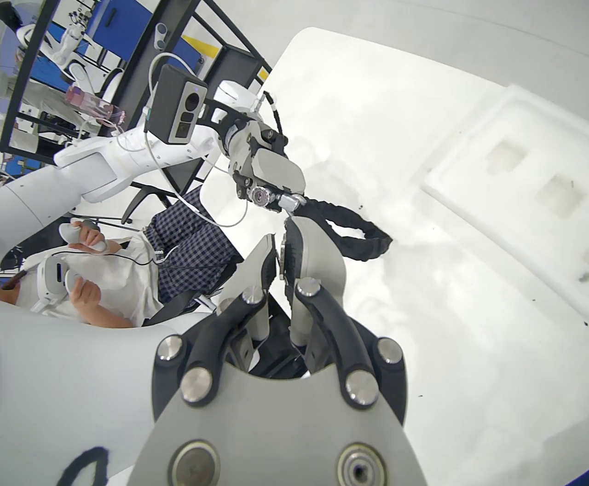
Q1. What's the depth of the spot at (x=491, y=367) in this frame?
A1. 31.5 cm

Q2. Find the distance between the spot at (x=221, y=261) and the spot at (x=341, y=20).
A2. 158.8 cm

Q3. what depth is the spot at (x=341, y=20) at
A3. 126.5 cm

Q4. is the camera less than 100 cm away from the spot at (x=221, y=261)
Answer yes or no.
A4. Yes

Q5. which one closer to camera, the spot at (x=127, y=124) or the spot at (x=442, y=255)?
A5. The spot at (x=442, y=255)

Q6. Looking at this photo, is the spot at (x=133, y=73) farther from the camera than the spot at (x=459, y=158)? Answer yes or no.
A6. Yes

